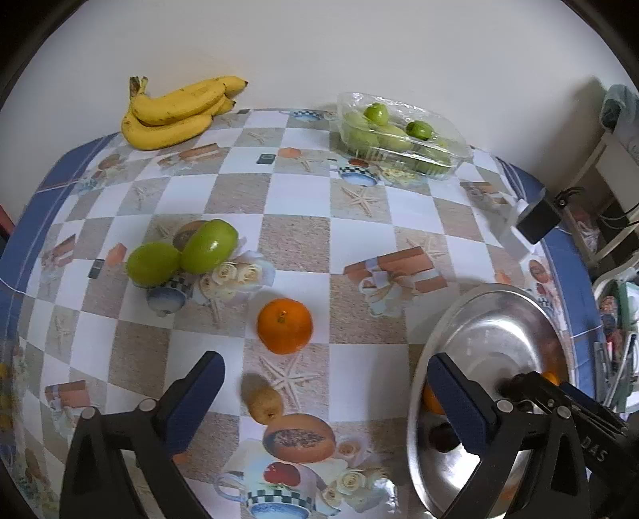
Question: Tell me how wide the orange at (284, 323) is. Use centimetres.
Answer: 3.7 cm.

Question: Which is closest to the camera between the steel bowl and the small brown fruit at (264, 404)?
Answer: The small brown fruit.

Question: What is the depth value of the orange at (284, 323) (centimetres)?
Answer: 15.5 cm.

